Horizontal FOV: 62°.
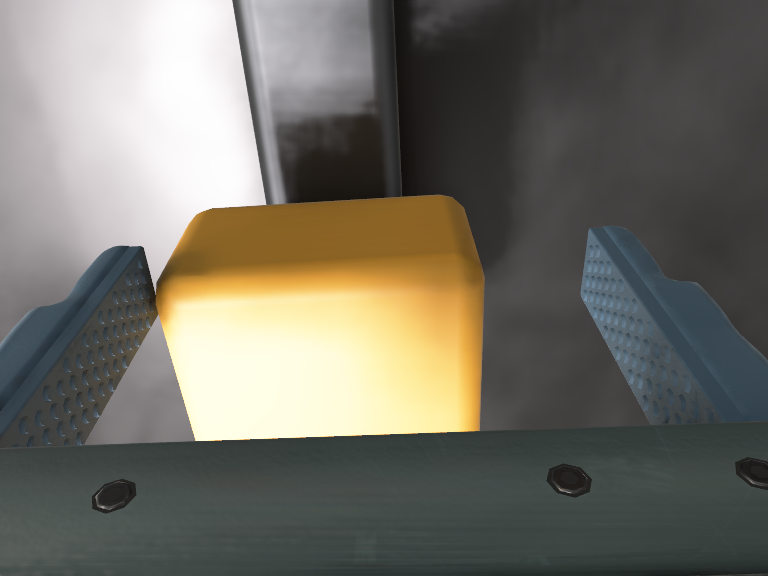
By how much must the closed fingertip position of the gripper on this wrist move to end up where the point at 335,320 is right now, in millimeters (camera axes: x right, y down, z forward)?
(-8, 13, -4)

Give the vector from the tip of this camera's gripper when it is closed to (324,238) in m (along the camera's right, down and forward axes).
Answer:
(-0.011, -0.009, 0.005)

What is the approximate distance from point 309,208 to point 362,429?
66 millimetres

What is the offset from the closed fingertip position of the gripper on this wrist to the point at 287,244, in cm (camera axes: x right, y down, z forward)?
(-2.1, -0.7, 0.3)

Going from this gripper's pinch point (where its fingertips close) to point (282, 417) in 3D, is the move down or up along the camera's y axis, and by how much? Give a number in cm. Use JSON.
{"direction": "down", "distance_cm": 4.1}

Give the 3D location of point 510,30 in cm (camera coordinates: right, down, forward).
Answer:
(4.4, -8.9, 21.9)

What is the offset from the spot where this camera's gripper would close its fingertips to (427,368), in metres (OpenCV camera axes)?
(0.016, 0.026, 0.004)

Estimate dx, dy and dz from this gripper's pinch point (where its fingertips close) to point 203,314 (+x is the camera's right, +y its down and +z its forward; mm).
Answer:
(-41, 11, -6)

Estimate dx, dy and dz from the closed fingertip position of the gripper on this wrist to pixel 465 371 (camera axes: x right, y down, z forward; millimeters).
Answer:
(26, 27, 6)

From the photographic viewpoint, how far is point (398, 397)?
0.569ft

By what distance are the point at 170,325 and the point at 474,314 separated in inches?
3.03

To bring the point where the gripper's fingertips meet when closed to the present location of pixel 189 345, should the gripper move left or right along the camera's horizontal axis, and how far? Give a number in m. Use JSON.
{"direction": "left", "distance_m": 0.046}

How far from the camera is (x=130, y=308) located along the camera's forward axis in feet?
0.487

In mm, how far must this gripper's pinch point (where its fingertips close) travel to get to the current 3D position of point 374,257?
6

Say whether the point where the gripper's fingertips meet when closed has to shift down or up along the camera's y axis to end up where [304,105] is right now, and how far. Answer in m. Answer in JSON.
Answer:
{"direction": "up", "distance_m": 0.052}

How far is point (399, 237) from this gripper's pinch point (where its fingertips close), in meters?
0.013

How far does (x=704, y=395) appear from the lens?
0.102 m

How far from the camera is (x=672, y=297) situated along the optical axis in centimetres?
12.5

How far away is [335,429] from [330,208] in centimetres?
6.3

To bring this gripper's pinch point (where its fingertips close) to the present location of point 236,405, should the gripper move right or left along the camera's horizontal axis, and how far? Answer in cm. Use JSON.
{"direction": "left", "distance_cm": 3.6}
